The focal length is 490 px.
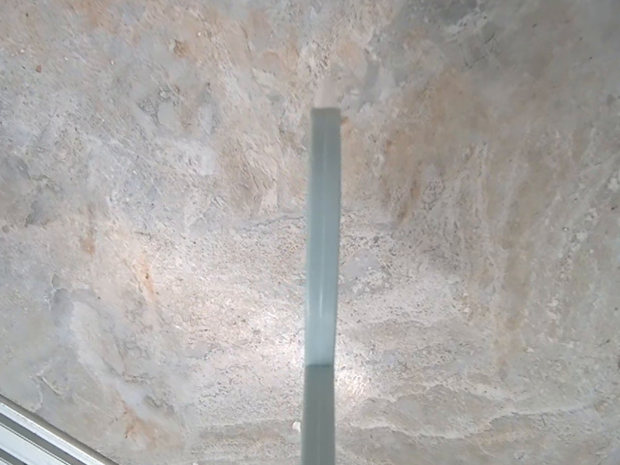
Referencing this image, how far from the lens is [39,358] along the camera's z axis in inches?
13.12

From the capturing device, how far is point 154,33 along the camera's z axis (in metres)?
0.282

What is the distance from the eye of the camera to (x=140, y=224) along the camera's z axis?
30.1 cm

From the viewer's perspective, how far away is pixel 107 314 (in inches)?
12.45

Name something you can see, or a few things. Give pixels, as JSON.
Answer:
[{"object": "thin strip", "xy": [324, 316]}]

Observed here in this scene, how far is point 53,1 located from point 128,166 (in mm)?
86

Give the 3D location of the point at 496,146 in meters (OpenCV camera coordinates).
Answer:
(0.091, -0.036, 0.256)

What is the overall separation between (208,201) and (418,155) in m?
0.119

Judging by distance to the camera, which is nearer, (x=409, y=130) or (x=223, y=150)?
(x=409, y=130)

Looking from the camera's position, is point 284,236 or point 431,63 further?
point 284,236

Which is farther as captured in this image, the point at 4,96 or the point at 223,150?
the point at 4,96

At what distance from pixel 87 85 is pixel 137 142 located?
0.129ft

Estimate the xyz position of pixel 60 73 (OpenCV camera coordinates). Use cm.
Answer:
(-14.2, -8.0, 29.6)

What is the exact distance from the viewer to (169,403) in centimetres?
31.8

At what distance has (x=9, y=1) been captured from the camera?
296 millimetres

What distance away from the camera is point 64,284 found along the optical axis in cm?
31.9

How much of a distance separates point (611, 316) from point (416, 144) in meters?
0.131

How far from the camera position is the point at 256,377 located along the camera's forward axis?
11.89 inches
